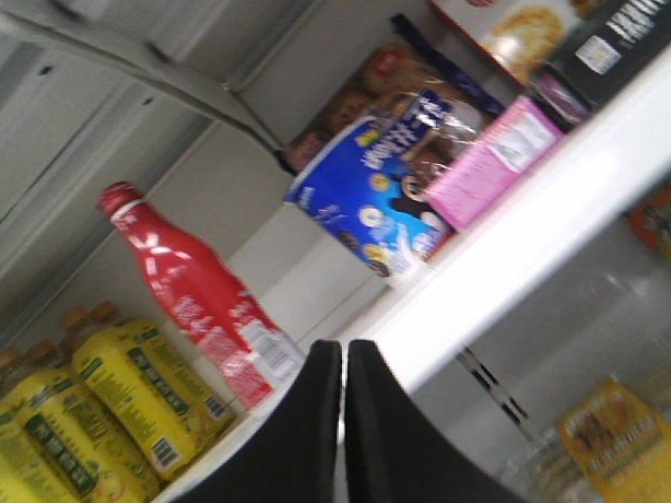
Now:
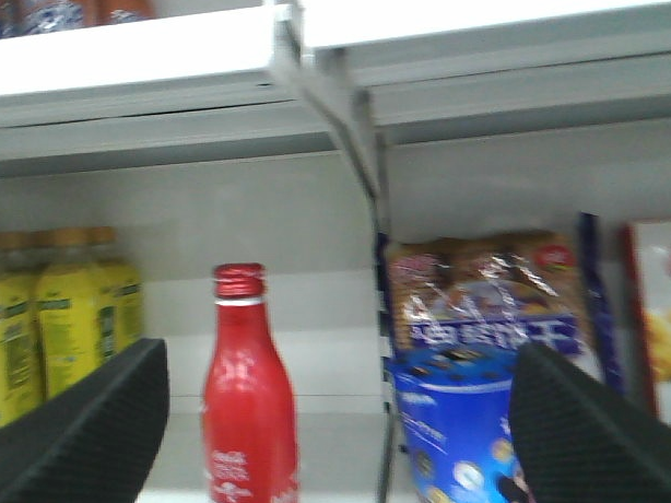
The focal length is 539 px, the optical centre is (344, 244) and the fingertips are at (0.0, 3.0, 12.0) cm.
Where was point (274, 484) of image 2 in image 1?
[225, 302]
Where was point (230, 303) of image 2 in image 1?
[118, 215]
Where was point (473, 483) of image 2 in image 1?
[379, 219]
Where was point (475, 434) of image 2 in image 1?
[355, 184]
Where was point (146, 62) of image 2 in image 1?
out of view
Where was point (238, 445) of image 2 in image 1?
[181, 292]
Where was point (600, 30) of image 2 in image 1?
out of view
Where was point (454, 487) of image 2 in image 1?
[370, 232]
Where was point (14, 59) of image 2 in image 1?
out of view
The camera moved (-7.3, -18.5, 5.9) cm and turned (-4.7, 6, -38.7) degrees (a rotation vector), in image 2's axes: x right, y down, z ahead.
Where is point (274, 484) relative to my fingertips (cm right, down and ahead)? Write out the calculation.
Same point in image 1: (225, 302)
Lens distortion: small
With the camera's turn undone = (225, 302) rotated by (4.7, -6, 38.7) degrees = (172, 153)
Disparity in y = 153 - 484 = -331 px
Pixels from centre = 153 - 244 = -91 px
Depth = (focal length * move down - pixels from centre * move ahead) / disparity = (539 * (-18.5) - (-91) * 5.9) / (-331) = (-9971.5 - (-536.9)) / (-331) = -9434.6 / (-331) = 28.5 cm
Right of the camera = (x - centre x) * depth / focal length = (274 - 344) * 28.5 / 539 = -3.7 cm
Down from the camera = (y - centre y) * depth / focal length = (484 - 244) * 28.5 / 539 = 12.7 cm
Offset = (right, down, depth) - fingertips = (-3.7, 12.7, 28.5) - (0.0, 3.0, 12.0) = (-3.7, 9.7, 16.5) cm
Between the fingers? no
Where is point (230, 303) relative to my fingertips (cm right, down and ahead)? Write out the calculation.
Same point in image 1: (118, 215)
Lens distortion: small
With the camera's turn undone = (118, 215) rotated by (4.7, -6, 38.7) degrees = (136, 8)
Disparity in y = 8 - 303 = -295 px
Pixels from centre = 8 - 244 = -236 px
Depth = (focal length * move down - pixels from centre * move ahead) / disparity = (539 * (-18.5) - (-236) * 5.9) / (-295) = (-9971.5 - (-1392.4)) / (-295) = -8579.1 / (-295) = 29.1 cm
Right of the camera = (x - centre x) * depth / focal length = (230 - 344) * 29.1 / 539 = -6.2 cm
Down from the camera = (y - centre y) * depth / focal length = (303 - 244) * 29.1 / 539 = 3.2 cm
Offset = (right, down, depth) - fingertips = (-6.2, 3.2, 29.1) - (0.0, 3.0, 12.0) = (-6.2, 0.2, 17.1) cm
Between the fingers? no
